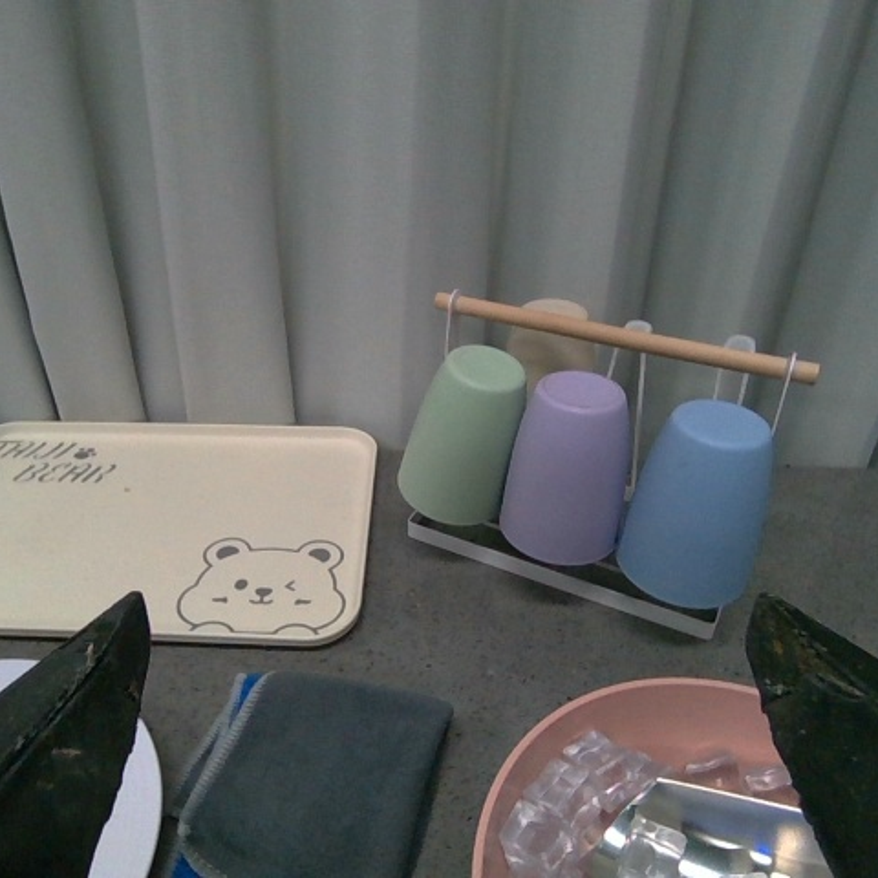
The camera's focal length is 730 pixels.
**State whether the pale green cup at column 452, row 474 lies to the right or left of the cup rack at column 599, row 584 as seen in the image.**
Left.

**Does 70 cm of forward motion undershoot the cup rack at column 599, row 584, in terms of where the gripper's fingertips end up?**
No.

